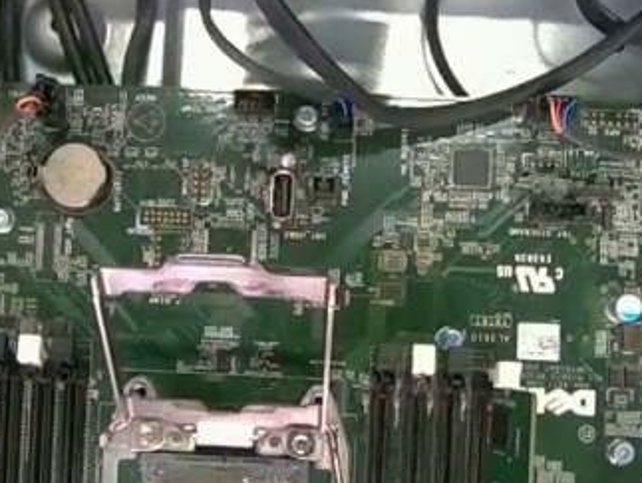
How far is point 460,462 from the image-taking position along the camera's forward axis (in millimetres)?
234

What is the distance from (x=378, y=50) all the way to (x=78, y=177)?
10.6cm

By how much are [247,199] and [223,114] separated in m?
0.028

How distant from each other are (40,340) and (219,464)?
0.064 meters

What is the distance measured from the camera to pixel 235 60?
0.266 meters

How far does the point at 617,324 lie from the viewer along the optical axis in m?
0.244

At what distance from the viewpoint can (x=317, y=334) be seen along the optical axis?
0.242m

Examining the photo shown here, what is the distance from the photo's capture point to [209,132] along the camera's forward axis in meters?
0.250

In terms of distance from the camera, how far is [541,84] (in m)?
0.244

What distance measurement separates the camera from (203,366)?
240 millimetres

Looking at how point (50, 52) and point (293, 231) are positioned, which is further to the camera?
point (50, 52)

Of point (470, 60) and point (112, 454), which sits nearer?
point (112, 454)

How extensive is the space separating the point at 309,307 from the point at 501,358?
61 mm

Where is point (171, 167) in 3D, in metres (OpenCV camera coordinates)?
(-0.047, -0.023, 0.249)

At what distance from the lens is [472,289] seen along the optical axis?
9.65 inches

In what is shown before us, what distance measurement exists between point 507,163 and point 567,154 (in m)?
0.019

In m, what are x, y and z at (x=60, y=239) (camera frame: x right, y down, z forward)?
(-0.082, -0.001, 0.245)

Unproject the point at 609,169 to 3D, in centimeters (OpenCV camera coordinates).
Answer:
(8.9, -2.2, 25.1)

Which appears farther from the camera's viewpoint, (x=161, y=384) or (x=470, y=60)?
(x=470, y=60)

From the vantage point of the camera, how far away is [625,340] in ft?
0.787

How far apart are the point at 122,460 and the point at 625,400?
155 mm
